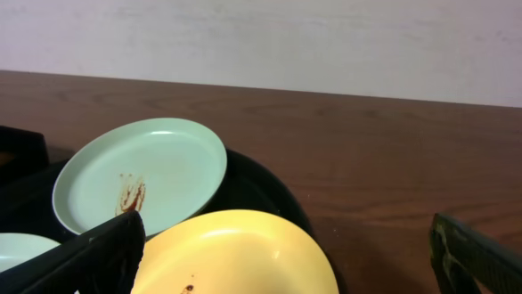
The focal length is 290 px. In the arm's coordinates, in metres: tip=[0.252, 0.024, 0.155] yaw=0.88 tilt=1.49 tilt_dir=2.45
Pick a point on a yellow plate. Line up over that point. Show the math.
Yellow plate: at (236, 252)
Going straight down, the gripper lands: below the image
Gap right in the image ≈ -0.043 m
Gap up in the image ≈ 0.106 m
Image right, in the arm's axes = (cos(yaw), sin(yaw)) = (cos(0.88), sin(0.88)) = (0.637, 0.771)
Image up, in the arm's axes = (-sin(yaw), cos(yaw)) = (-0.771, 0.637)
Move = gap right * image right + gap up * image up = -0.043 * (0.637, 0.771) + 0.106 * (-0.771, 0.637) = (-0.109, 0.034) m
Goal = tip + move = (0.252, 0.024) + (-0.109, 0.034) = (0.143, 0.058) m
Length of the move = sqrt((-0.109)^2 + 0.034^2) = 0.114 m
Lined up before moving (within 0.02 m)? 0.114 >= 0.02, so no
